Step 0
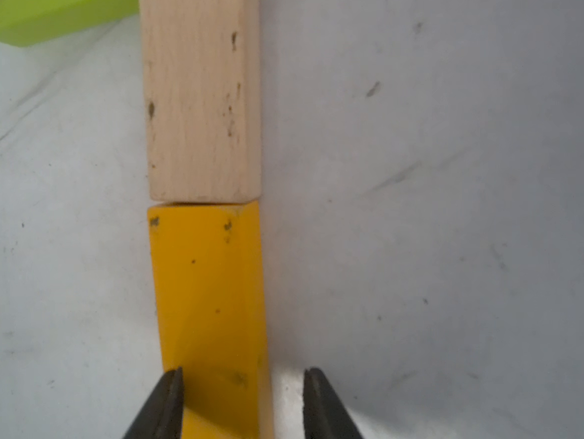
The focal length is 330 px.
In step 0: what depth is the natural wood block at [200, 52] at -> It's about 7.5 centimeters away.
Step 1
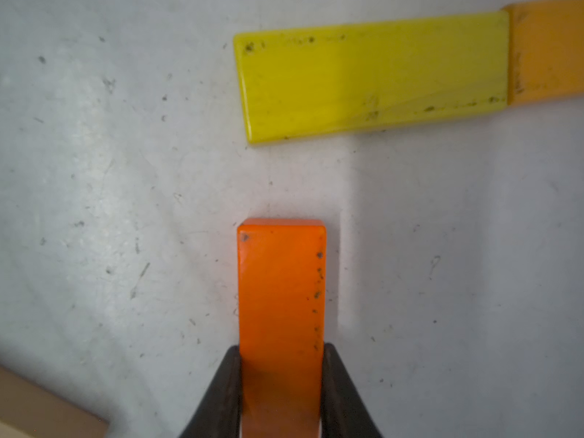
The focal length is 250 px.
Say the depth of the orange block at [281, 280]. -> Somewhere near 7.8 centimeters.
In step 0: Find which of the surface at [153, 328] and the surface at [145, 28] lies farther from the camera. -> I'd go with the surface at [153, 328].
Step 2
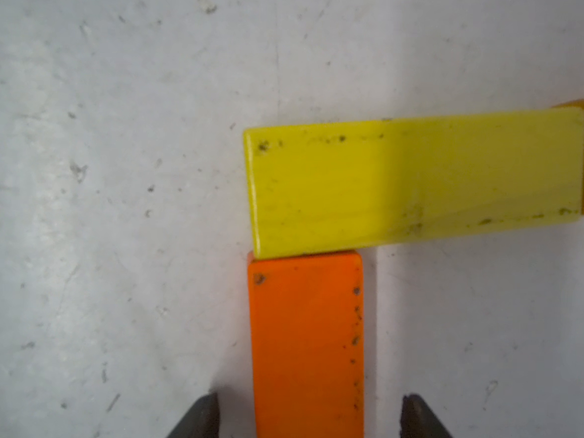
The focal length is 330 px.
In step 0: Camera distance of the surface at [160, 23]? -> 7.5 centimeters, roughly.
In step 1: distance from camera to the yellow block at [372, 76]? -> Maybe 7.6 centimeters.
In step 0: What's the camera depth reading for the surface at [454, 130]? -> Maybe 8.4 centimeters.
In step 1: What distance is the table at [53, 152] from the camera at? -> Somewhere near 7.5 centimeters.
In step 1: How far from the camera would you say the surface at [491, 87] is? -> Somewhere near 8.4 centimeters.
